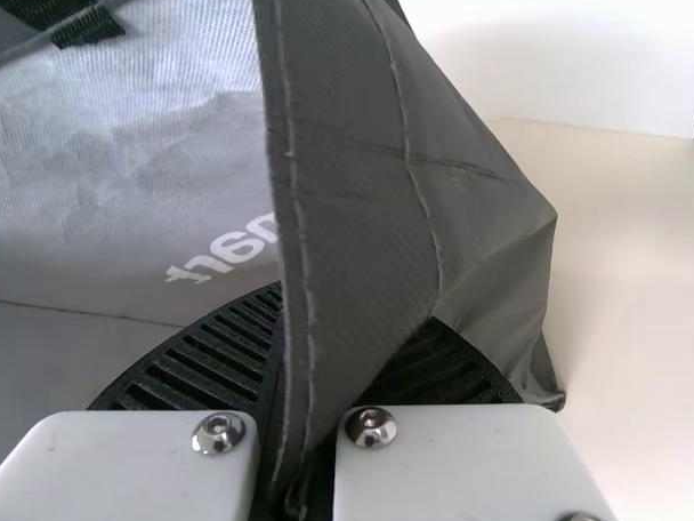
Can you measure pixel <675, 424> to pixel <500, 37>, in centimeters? About 34.3 cm.
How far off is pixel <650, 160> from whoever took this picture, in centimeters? Roughly 40.4 cm from the viewpoint.
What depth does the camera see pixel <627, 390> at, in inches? 13.6 in, roughly.
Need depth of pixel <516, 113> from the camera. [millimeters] 480 mm, roughly.
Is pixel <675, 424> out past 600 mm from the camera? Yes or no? No.
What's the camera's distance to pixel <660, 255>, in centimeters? Maybe 37.1 cm.
